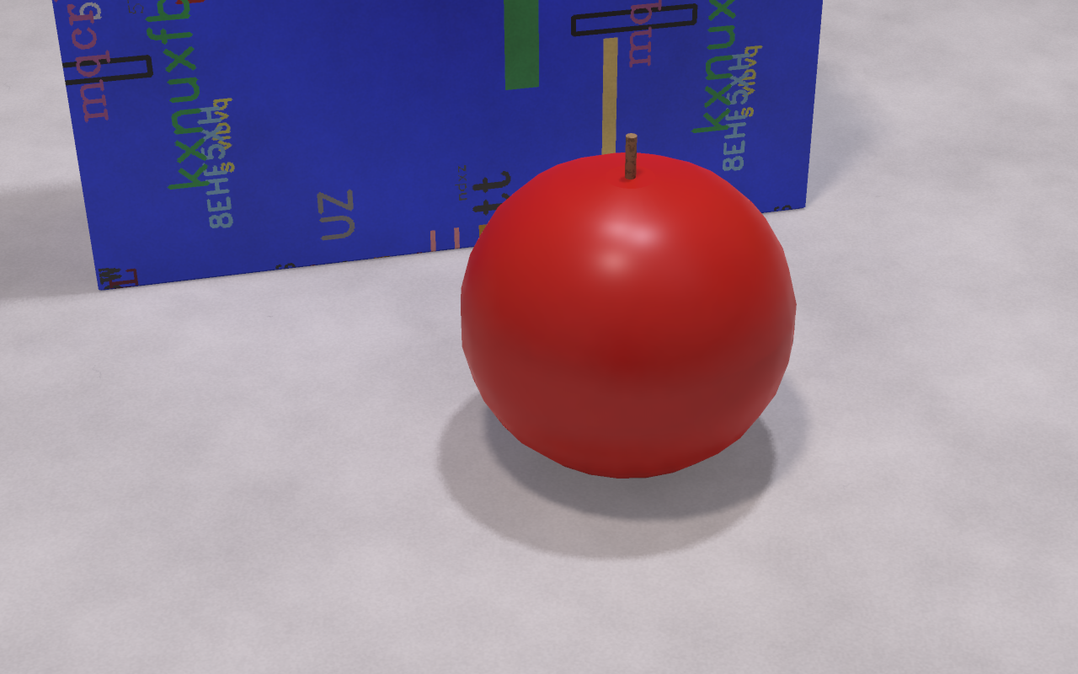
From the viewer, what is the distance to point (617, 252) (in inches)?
15.19

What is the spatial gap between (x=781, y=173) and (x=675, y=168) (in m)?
0.129

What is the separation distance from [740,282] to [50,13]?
375 mm

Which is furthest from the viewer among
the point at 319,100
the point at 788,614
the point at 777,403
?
the point at 319,100

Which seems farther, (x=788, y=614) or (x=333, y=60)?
(x=333, y=60)

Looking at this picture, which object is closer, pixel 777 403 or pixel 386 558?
pixel 386 558

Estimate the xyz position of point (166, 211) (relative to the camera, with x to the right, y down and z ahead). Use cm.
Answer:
(-10.2, -3.4, 49.2)

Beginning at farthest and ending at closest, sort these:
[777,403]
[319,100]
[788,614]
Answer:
1. [319,100]
2. [777,403]
3. [788,614]

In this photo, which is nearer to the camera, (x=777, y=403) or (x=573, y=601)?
(x=573, y=601)

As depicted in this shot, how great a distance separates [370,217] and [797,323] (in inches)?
4.84

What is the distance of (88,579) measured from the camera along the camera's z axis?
398 mm

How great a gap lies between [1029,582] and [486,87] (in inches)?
7.85

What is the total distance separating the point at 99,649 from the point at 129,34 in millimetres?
167

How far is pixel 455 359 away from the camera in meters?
0.471

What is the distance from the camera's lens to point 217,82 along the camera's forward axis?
47.6 cm

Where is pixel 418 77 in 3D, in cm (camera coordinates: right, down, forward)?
(-3.3, -7.0, 48.8)

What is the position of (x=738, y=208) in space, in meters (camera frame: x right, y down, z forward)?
(0.045, -0.029, 0.403)

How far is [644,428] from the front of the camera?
1.286 ft

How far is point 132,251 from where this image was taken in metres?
0.496

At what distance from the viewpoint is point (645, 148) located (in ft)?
1.691

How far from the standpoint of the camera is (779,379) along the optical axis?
0.412 meters

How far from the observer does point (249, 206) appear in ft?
1.631

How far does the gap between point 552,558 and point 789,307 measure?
3.06 inches
